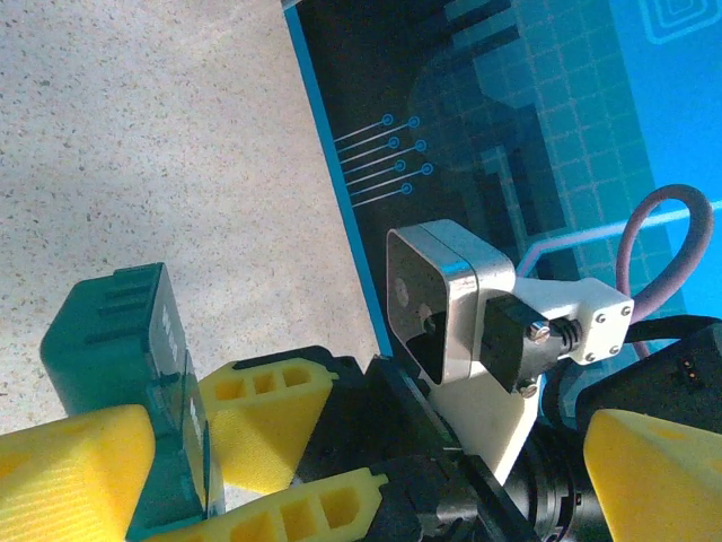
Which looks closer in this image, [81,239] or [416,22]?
[81,239]

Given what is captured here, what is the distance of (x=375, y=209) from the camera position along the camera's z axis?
716 mm

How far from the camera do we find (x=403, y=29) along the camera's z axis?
65.5cm

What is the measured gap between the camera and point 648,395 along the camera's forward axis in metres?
0.151

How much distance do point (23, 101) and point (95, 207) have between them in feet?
0.256

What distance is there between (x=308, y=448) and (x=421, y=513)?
0.063 meters

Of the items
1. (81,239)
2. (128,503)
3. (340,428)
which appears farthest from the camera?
(81,239)

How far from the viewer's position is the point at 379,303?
73.4cm

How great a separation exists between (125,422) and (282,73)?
2.004 ft

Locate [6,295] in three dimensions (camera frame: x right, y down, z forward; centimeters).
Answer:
(-20.6, 1.4, 25.3)

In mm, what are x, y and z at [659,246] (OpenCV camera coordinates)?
(381, -30, 555)

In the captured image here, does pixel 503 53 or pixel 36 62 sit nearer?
pixel 36 62

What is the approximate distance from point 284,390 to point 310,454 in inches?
1.21

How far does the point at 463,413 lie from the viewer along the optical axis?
0.514 feet

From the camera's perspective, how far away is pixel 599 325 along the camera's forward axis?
0.401 ft

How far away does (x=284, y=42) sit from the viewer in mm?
640

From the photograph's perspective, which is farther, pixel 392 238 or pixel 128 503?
pixel 392 238

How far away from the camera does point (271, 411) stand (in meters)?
0.156

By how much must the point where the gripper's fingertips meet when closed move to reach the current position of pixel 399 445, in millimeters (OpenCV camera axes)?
(12, 27, 60)

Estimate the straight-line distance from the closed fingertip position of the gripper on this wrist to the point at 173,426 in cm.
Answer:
4.3

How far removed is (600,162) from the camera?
22.65 inches

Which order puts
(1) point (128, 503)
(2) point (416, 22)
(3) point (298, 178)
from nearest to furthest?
(1) point (128, 503)
(3) point (298, 178)
(2) point (416, 22)

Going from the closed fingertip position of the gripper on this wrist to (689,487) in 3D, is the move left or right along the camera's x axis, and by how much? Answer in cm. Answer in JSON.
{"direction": "right", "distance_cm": 4.8}

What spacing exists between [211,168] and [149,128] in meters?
0.071

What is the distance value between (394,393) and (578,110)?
22.03 inches

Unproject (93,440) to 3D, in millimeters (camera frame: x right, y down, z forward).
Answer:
(-46, 29, 75)

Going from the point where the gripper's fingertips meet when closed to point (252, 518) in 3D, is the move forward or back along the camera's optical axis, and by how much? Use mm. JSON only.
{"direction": "forward", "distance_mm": 20}
